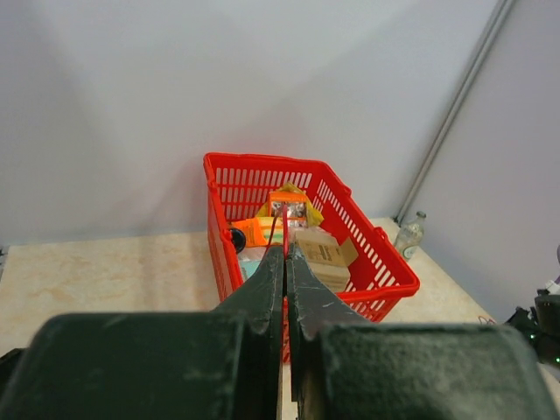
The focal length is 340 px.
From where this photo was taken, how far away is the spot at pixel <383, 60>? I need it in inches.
34.3 inches.

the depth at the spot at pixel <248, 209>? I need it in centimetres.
89.2 centimetres.

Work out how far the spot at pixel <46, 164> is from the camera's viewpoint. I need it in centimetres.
69.0 centimetres.

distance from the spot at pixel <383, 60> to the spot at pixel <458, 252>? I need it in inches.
24.6 inches.

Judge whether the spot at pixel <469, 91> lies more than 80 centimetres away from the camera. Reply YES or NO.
YES.

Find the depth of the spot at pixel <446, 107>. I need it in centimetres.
105.4 centimetres.

